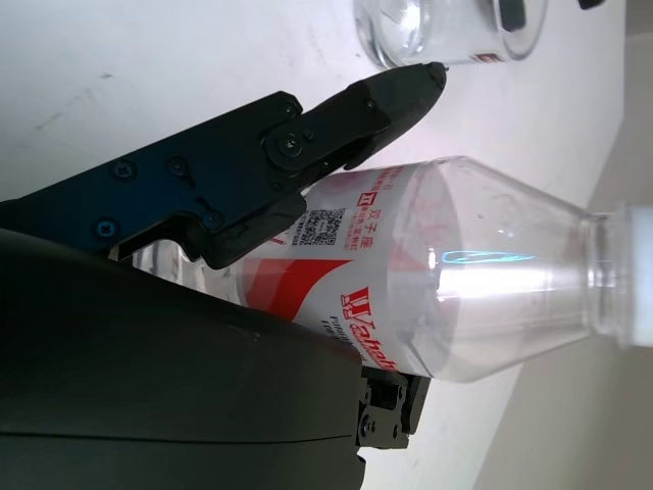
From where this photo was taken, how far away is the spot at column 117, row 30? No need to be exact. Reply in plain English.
Around 0.14 meters.
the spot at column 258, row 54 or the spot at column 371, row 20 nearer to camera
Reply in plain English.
Looks like the spot at column 258, row 54.
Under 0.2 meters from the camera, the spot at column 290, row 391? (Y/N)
Y
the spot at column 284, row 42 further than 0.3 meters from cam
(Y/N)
N
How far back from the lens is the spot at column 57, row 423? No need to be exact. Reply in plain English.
It's 0.05 meters away.
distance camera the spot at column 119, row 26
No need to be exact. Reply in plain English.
I'd say 0.14 meters.
